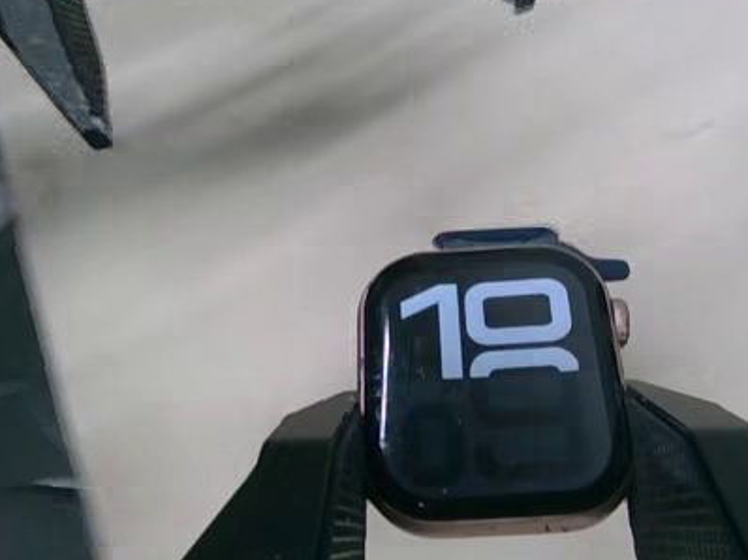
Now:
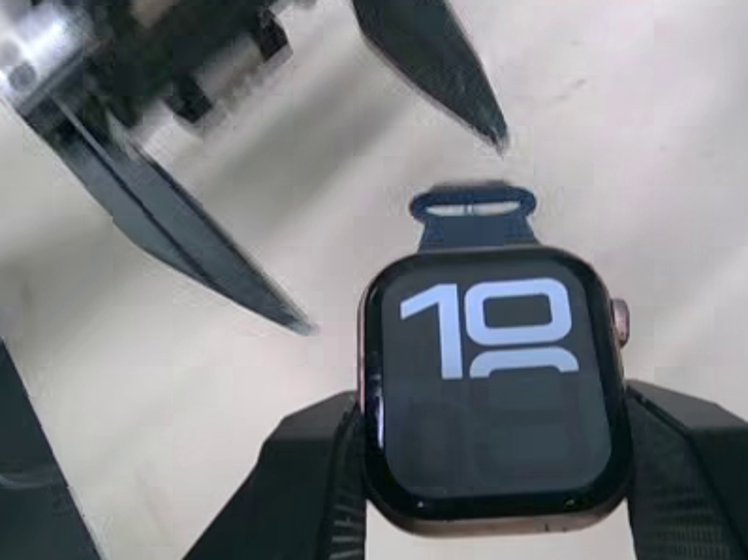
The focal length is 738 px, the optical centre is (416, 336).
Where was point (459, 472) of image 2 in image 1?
moved
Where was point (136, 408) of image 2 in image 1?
[152, 325]
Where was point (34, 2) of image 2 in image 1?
out of view
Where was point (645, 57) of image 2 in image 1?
out of view
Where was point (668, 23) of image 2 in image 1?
out of view
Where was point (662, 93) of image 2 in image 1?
out of view
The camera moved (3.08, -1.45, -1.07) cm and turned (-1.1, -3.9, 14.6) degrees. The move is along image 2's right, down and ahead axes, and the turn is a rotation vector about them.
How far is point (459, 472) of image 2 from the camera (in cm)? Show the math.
Same point in image 1: it moved, so can't triangulate
Depth by eye ≈ 9.1 cm
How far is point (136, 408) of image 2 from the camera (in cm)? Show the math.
Same point in image 1: (152, 325)
Lens distortion: small
Corrected for the turn = (152, 325) rotated by (1.1, 3.9, -14.6) degrees = (211, 371)
Parallax in x = 211 − 136 = 75 px
Pixels from centre = 211 − 416 = -205 px
Depth = (focal length × move right − pixels from centre × move ahead) ÷ parallax = (738 × 3.08 − (-205) × (-1.07)) ÷ 75 = (2273.04 − 219.35) ÷ 75 = 2053.69 ÷ 75 = 27.4 cm
